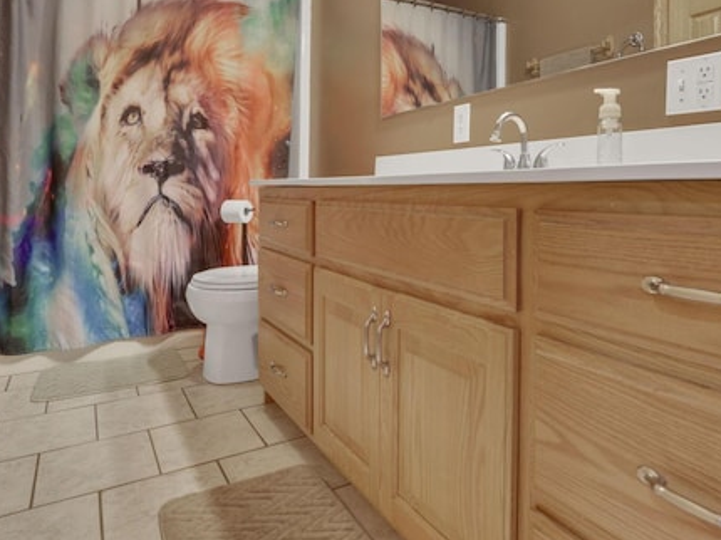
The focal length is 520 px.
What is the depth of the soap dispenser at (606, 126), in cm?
120.5
